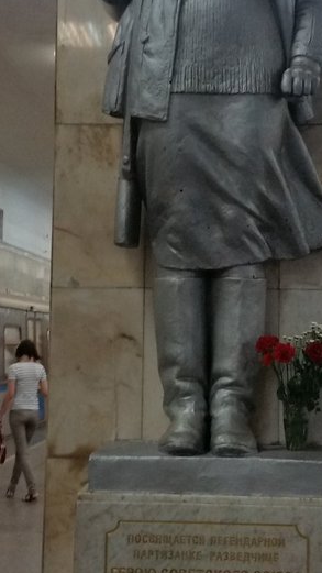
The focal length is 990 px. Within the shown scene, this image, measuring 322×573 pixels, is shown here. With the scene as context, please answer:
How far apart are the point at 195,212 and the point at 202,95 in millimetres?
429

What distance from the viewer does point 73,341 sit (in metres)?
3.96

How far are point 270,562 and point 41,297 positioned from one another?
19152 millimetres

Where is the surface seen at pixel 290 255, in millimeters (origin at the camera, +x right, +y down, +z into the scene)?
(492, -117, 3747)

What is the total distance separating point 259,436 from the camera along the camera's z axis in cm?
390

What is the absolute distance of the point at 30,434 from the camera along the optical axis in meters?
11.2

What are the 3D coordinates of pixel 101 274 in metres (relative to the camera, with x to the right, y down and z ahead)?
(-0.24, -0.05, 3.98)

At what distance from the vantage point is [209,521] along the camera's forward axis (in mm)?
3289

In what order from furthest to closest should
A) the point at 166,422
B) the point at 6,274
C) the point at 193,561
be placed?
the point at 6,274 → the point at 166,422 → the point at 193,561

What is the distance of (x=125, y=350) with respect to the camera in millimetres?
3955

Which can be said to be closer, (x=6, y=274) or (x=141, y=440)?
(x=141, y=440)

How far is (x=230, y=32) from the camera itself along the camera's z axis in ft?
11.8

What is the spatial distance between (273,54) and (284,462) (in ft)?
4.84

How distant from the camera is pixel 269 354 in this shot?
3.53 m

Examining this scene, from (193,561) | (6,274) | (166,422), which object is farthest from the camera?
(6,274)

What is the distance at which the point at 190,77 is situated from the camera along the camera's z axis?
11.8 ft

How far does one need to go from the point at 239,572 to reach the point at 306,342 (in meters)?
0.90

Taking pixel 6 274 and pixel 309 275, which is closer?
pixel 309 275

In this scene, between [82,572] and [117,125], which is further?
[117,125]

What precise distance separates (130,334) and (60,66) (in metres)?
1.12

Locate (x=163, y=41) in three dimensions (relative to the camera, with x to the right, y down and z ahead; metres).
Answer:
(0.01, -0.90, 3.62)

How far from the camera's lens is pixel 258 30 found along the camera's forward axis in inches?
143

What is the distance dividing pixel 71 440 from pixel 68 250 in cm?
75
